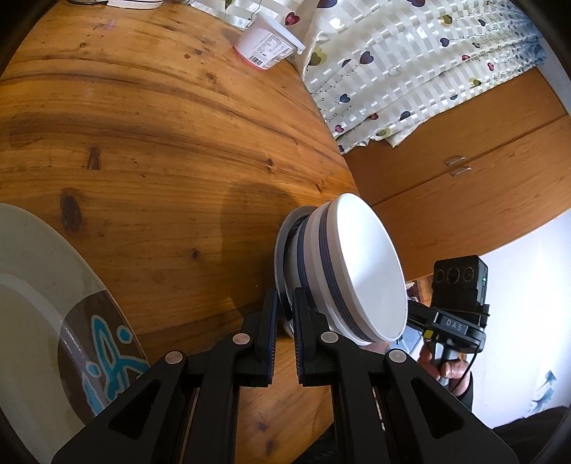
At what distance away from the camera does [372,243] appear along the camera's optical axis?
0.571 feet

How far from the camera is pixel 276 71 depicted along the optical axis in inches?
15.05

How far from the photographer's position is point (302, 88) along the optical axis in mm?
455

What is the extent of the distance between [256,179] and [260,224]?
0.047m

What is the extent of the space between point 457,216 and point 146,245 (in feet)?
3.475

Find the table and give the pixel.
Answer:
(150, 150)

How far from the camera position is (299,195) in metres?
0.251

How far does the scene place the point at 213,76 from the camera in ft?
0.687

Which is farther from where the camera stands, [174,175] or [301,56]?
[301,56]

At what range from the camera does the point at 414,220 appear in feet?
2.884

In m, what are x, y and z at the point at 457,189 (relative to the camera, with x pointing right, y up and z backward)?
(0.769, 0.222, -0.729)

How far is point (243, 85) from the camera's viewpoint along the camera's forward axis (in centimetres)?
25.3

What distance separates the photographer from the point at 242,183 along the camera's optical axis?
18.8 cm

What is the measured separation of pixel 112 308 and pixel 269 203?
0.164m

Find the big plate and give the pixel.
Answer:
(39,314)

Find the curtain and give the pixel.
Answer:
(410,64)

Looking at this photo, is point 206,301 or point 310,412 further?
point 310,412

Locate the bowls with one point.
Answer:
[357, 271]

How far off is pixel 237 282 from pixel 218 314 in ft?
0.094

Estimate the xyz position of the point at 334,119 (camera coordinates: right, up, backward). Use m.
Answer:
(0.234, 0.557, -0.892)

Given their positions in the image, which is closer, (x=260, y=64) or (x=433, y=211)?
(x=260, y=64)
